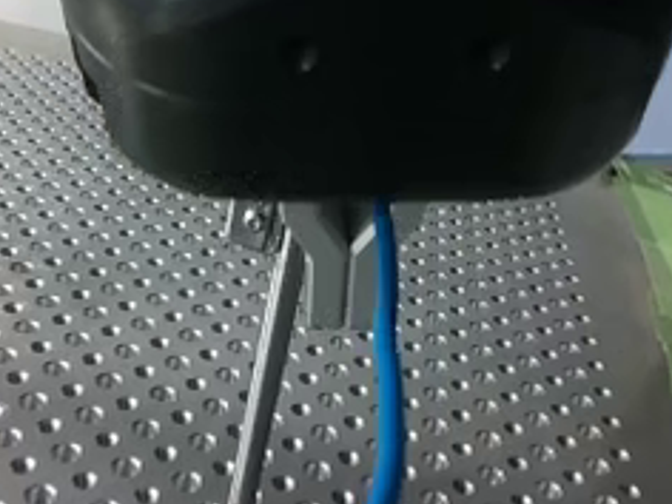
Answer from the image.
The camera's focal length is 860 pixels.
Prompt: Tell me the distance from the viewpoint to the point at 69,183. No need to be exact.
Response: About 0.44 m

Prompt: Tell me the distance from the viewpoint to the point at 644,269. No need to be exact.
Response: About 0.49 m

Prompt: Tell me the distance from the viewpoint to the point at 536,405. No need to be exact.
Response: About 0.35 m

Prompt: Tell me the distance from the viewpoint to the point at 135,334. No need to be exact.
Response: About 0.34 m

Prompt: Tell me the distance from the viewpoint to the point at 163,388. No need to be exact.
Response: About 0.31 m

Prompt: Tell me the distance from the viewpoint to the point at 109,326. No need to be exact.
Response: About 0.34 m

